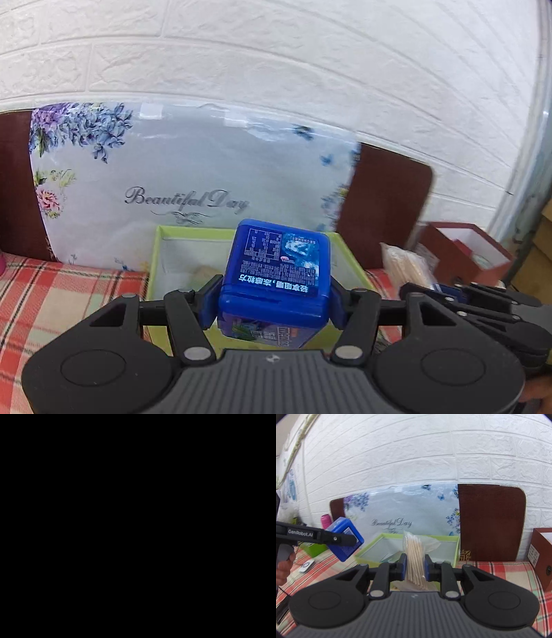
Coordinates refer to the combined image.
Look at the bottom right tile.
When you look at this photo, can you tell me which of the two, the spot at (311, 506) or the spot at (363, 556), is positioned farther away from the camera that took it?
The spot at (311, 506), by depth.
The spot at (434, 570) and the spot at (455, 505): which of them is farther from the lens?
The spot at (455, 505), I'd say.
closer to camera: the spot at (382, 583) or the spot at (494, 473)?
The spot at (382, 583).
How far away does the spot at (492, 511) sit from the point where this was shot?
It's roughly 31.3 cm from the lens.
